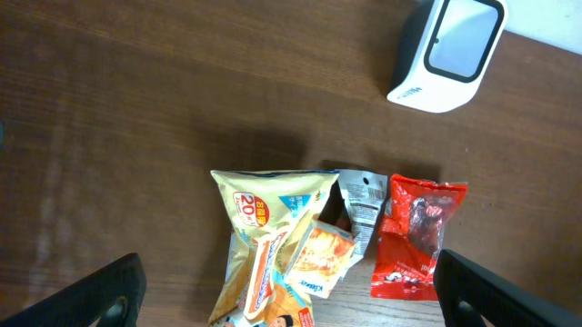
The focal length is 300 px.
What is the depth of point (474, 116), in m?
0.41
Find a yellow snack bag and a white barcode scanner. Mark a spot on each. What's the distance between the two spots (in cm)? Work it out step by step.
Yellow snack bag: pixel (274, 200), depth ~ 28.5 cm
White barcode scanner: pixel (453, 27), depth ~ 31.4 cm
Gap in the image plane ~ 26.3 cm
Depth gap = 31.4 - 28.5 = 2.9 cm
Total distance = sqrt(gap in the image plane**2 + depth gap**2) = sqrt(26.3**2 + 2.9**2) = 26.5 cm
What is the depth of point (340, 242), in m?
0.31
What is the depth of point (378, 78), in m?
0.38
